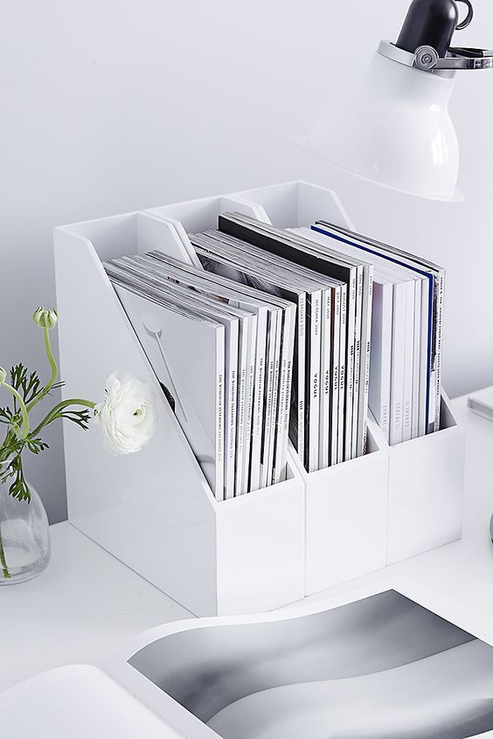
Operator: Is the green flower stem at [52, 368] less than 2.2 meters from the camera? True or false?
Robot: true
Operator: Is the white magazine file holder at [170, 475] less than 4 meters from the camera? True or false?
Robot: true
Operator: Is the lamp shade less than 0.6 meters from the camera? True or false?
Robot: false
